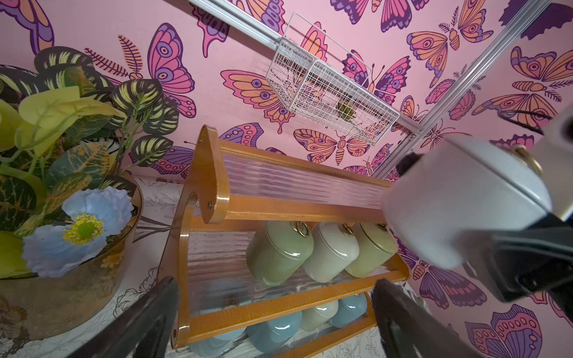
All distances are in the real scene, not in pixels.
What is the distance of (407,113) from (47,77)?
90.1 cm

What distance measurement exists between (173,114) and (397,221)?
0.314 meters

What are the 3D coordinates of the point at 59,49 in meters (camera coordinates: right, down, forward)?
(-0.272, -0.148, 0.249)

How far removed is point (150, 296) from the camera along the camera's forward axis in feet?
0.251

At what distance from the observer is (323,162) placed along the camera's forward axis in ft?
2.480

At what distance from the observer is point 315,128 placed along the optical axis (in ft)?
2.102

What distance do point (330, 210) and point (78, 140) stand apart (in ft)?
1.106

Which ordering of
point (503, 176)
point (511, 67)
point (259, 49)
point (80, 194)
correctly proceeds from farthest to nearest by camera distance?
point (511, 67)
point (259, 49)
point (80, 194)
point (503, 176)

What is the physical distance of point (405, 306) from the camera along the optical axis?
0.249 feet

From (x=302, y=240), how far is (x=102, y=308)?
1.046 feet

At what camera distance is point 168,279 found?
0.089 meters

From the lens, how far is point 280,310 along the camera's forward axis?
261 millimetres

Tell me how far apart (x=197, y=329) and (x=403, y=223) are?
0.219 m

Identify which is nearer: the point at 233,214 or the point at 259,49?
the point at 233,214

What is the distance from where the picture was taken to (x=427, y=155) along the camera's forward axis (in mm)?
163

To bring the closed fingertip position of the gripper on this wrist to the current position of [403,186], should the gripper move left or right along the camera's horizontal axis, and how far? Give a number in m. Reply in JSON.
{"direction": "right", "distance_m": 0.107}

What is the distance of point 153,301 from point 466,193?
0.614ft

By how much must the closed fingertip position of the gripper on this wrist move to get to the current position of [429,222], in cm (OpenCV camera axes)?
(11.4, -1.7, 5.4)

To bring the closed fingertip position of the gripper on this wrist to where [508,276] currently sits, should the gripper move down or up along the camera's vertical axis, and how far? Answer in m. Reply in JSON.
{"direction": "down", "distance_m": 0.022}

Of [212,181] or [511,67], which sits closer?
[212,181]

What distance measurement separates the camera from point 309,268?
31.4cm

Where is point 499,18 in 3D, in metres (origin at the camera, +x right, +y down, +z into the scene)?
(0.648, -0.428, 0.580)

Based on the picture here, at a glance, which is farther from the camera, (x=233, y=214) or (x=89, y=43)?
(x=89, y=43)

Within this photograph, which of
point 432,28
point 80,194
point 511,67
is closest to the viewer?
point 80,194

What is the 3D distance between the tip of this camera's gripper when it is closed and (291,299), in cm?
21.8

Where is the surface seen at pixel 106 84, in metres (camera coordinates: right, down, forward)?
(-0.243, -0.122, 0.286)

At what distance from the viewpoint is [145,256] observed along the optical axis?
15.00 inches
